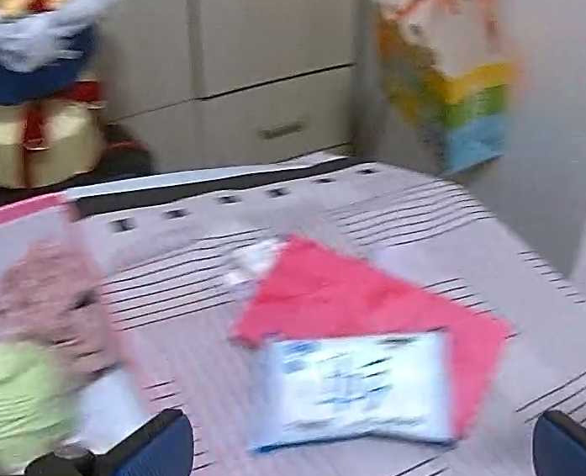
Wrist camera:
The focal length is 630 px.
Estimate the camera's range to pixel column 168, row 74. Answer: 111.3 centimeters from the camera.
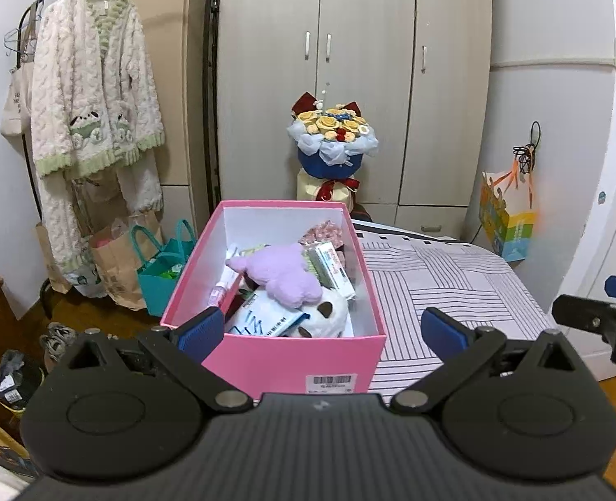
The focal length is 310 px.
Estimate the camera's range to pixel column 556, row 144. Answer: 65.5 centimeters from the camera.
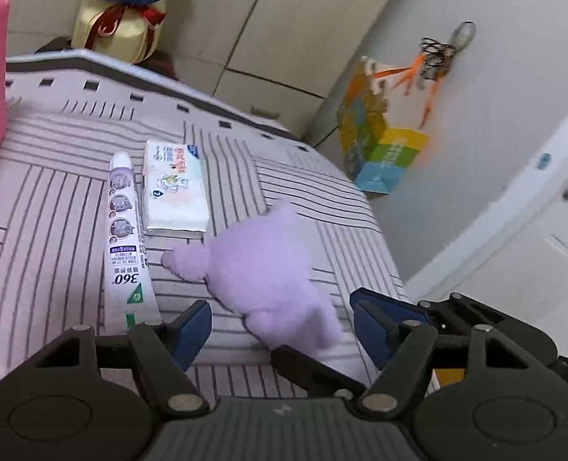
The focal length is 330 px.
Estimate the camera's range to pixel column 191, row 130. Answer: 32.2 centimeters from the camera.
